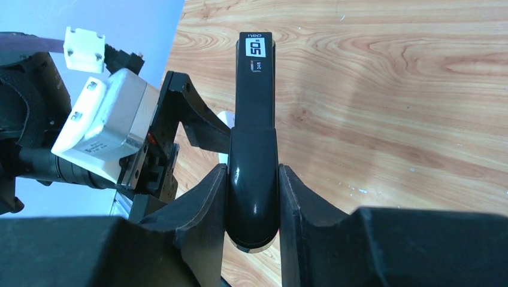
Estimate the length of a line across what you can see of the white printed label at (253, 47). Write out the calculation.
Real span: about 1.3 cm
Edges: (245, 47), (265, 47)
Apparent span = 265 - 245 = 20 px
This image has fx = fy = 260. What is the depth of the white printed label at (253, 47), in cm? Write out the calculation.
Depth = focal length * real span / apparent span = 260 * 1.3 / 20 = 16.9 cm
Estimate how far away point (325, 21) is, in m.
0.346
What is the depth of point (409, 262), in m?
0.030
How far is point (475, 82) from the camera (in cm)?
23.3
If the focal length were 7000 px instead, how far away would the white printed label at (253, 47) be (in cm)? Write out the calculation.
Depth = focal length * real span / apparent span = 7000 * 1.3 / 20 = 455.0 cm
